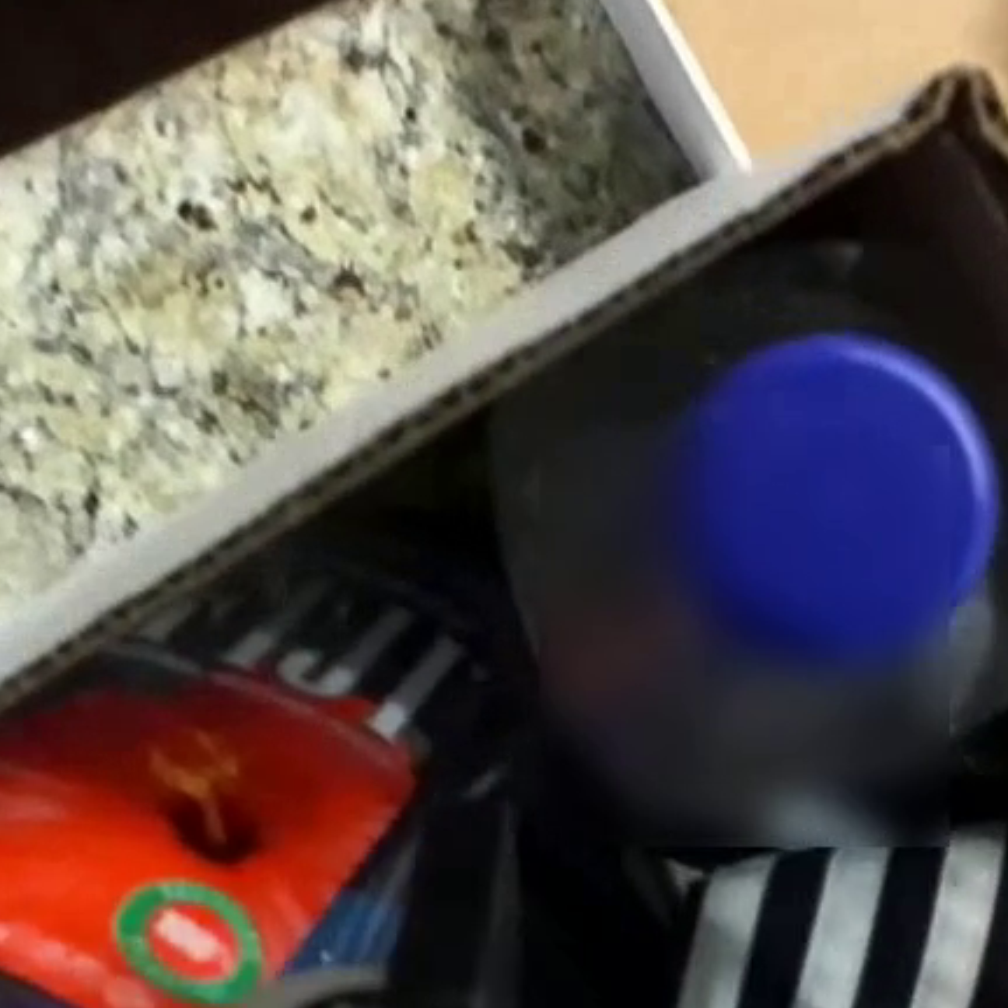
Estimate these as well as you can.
**Let me know whether the blue cap seen at (x=841, y=493) exceeds 1.7cm in width.**
Yes

**What's the range from the camera to the blue cap seen at (x=841, y=493)? Give it in cm.**
15.3cm

**What distance separates the red label seen at (x=159, y=838) from the camera? Give it in cm.**
18.9cm

